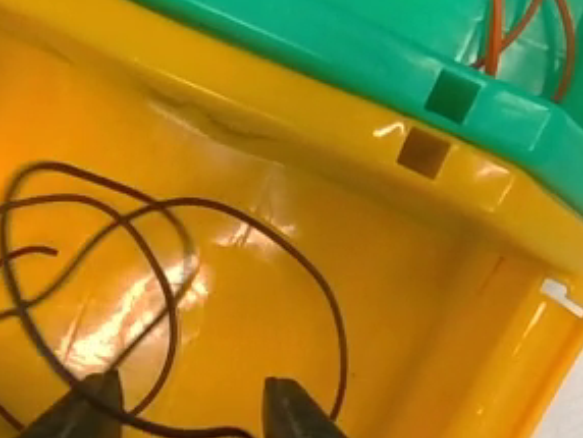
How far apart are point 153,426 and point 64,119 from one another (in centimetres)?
8.5

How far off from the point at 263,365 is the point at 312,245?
0.034 m

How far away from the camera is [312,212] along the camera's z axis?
8.15 inches

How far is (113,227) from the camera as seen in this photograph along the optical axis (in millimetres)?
209

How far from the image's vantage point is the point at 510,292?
0.566 feet

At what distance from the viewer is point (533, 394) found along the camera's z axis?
6.78 inches

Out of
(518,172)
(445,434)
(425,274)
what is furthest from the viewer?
(425,274)

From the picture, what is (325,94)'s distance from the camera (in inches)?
5.31

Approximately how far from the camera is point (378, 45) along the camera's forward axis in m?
0.134

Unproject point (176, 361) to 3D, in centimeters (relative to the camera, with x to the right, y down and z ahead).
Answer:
(-3.1, 3.8, 20.9)

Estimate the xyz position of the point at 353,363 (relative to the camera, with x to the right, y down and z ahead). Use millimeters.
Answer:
(16, 38, 208)

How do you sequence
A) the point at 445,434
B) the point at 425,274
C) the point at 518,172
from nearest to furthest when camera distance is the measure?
1. the point at 518,172
2. the point at 445,434
3. the point at 425,274

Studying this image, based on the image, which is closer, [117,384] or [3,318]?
[117,384]

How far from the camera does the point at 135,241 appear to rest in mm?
209

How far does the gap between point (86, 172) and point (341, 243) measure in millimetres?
69

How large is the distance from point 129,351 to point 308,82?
0.105 metres

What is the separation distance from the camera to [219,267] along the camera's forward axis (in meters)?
0.208

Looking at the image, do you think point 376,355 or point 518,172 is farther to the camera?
point 376,355

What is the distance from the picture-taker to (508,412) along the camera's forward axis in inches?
6.68

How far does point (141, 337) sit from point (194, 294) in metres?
0.019

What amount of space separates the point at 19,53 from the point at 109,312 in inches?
2.82

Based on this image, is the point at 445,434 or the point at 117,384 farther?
the point at 445,434

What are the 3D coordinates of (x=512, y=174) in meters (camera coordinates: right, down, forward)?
(0.036, -0.007, 0.135)
